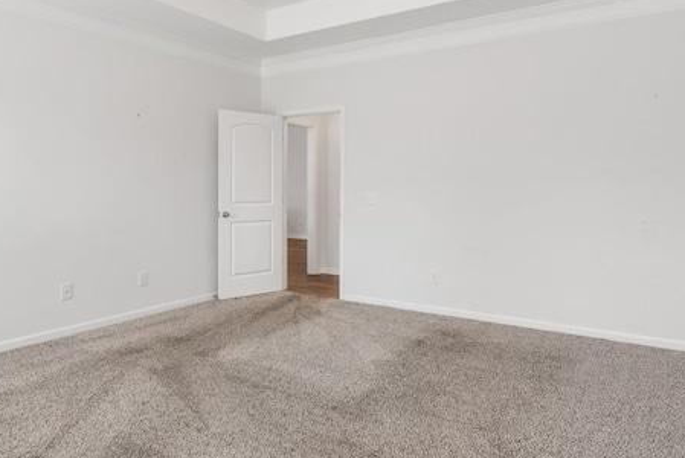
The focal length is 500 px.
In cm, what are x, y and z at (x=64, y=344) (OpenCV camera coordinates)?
(-205, 84, 365)

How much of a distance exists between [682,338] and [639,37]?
2.18m

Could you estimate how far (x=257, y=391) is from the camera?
2.88m

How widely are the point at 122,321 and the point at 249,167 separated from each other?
1.94 metres

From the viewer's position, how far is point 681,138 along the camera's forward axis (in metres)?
3.58

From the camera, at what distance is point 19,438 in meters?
2.31

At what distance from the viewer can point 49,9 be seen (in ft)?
11.6

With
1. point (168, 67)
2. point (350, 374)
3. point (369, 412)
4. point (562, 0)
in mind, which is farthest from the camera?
point (168, 67)

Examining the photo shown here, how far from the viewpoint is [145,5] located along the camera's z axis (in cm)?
365

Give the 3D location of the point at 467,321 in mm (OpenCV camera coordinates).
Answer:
(1074, 789, 4426)

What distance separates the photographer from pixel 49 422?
2.47m

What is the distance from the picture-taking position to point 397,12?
3.96 meters

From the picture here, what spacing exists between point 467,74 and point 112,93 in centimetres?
307

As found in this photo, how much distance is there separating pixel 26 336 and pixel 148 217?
1.35 metres

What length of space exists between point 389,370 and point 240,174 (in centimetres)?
273

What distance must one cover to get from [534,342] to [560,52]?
2263mm

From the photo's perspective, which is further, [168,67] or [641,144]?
[168,67]

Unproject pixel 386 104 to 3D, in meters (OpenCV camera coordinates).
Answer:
(0.42, -1.21, 4.80)

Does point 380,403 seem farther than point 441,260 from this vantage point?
No

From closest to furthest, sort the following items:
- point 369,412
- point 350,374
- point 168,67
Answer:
point 369,412 < point 350,374 < point 168,67

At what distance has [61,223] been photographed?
12.4 feet

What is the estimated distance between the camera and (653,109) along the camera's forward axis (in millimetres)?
3651

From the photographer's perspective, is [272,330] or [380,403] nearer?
[380,403]
